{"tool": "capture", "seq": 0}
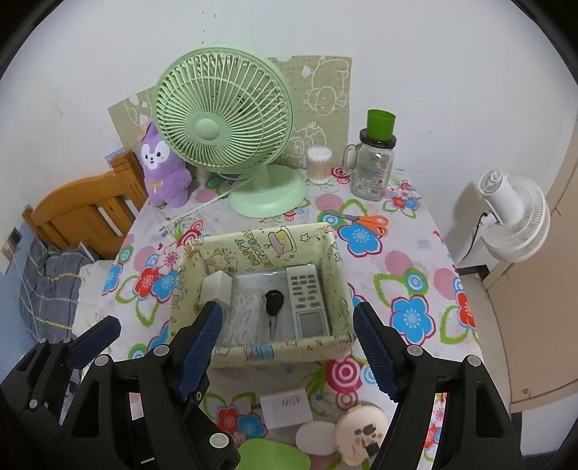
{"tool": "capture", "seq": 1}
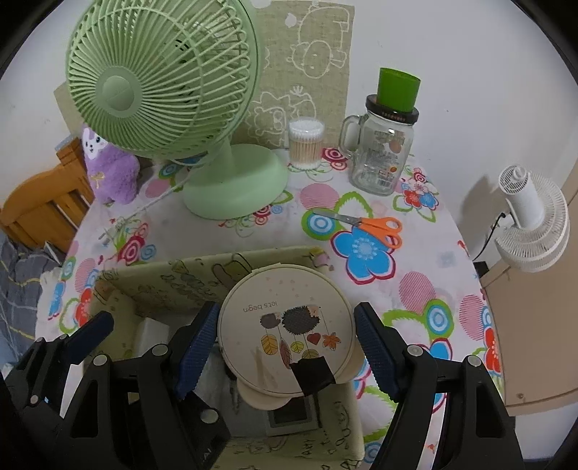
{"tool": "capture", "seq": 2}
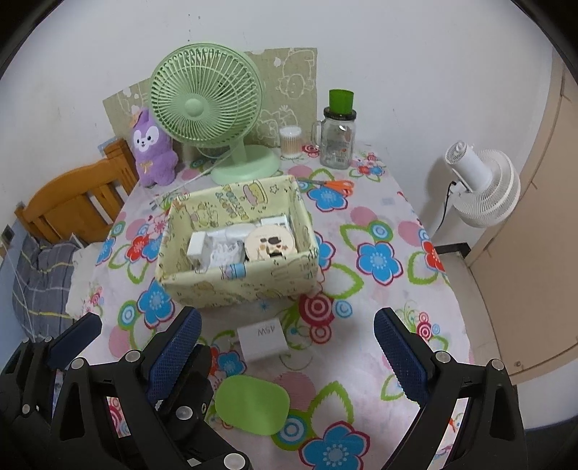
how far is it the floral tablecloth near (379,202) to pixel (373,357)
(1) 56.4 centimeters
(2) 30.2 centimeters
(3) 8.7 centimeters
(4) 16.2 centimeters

2

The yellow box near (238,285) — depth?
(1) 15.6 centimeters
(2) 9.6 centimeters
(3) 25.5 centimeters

3

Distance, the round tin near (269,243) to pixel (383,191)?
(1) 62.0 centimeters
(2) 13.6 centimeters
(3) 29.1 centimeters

3

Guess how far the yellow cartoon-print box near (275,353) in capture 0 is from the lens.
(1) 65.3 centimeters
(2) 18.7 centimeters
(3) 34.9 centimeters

2

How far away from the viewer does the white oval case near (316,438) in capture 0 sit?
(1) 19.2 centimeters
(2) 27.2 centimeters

1

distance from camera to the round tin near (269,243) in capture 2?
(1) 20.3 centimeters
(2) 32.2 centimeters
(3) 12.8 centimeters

2

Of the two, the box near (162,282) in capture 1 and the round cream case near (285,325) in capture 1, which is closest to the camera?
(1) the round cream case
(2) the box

1

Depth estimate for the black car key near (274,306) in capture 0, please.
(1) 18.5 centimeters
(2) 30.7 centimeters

2

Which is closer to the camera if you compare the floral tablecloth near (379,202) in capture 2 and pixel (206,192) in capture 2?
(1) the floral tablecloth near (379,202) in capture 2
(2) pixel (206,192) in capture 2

2

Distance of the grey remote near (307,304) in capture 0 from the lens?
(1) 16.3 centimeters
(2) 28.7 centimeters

2

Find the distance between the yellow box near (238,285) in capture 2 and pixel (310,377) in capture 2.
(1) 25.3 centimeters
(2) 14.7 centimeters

2

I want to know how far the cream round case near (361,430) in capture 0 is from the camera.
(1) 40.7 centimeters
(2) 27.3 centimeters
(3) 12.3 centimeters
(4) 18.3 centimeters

4

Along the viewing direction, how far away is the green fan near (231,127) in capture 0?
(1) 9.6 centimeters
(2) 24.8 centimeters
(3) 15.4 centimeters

2

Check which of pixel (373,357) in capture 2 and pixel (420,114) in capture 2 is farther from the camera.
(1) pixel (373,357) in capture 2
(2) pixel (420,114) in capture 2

2

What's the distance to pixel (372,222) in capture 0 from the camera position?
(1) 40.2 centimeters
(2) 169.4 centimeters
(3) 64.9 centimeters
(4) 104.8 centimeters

1

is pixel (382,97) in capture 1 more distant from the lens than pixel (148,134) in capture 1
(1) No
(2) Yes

2

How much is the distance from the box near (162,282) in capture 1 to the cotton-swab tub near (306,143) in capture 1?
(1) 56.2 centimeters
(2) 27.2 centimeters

2

